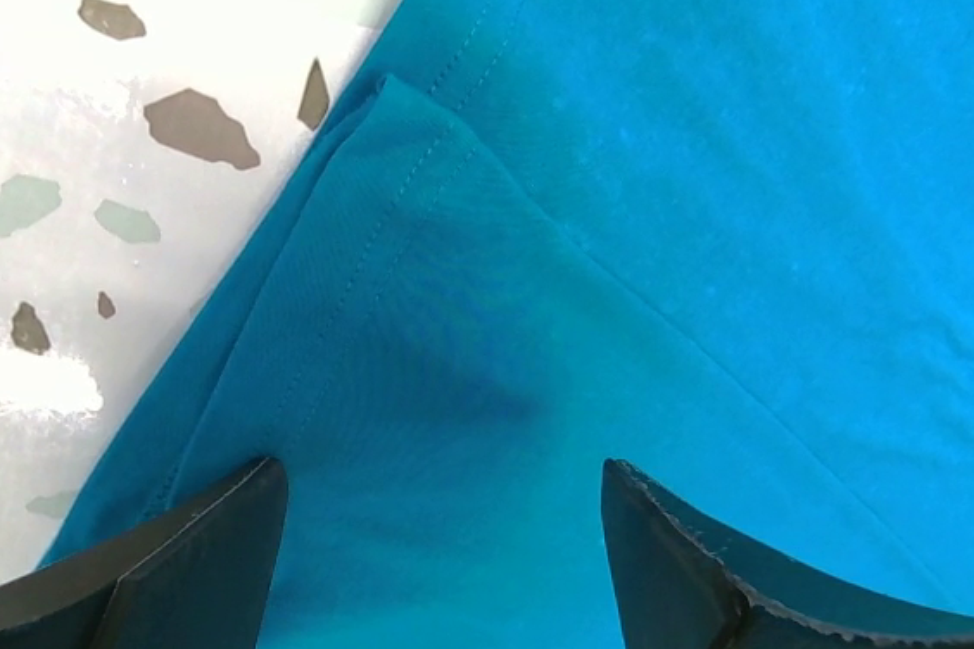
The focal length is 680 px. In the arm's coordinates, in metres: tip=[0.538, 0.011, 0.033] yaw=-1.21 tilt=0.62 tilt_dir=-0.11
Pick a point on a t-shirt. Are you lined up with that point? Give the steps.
T-shirt: at (691, 201)
Where the gripper would land if lowered vertically: (422, 443)
Offset right in the picture: about 0.068 m
Offset up in the picture: about 0.057 m
Picture right, in the arm's axes = (cos(yaw), sin(yaw)) = (cos(-1.21), sin(-1.21)) = (0.353, -0.936)
Picture up, in the arm's axes = (-sin(yaw), cos(yaw)) = (0.936, 0.353)
Move = offset right * picture right + offset up * picture up = 0.068 * (0.353, -0.936) + 0.057 * (0.936, 0.353) = (0.077, -0.044) m
Target = tip + move = (0.538, 0.011) + (0.077, -0.044) = (0.615, -0.033) m
Distance to move = sqrt(0.077^2 + (-0.044)^2) = 0.089 m
Lined up (within 0.02 m)? 0.089 >= 0.02, so no
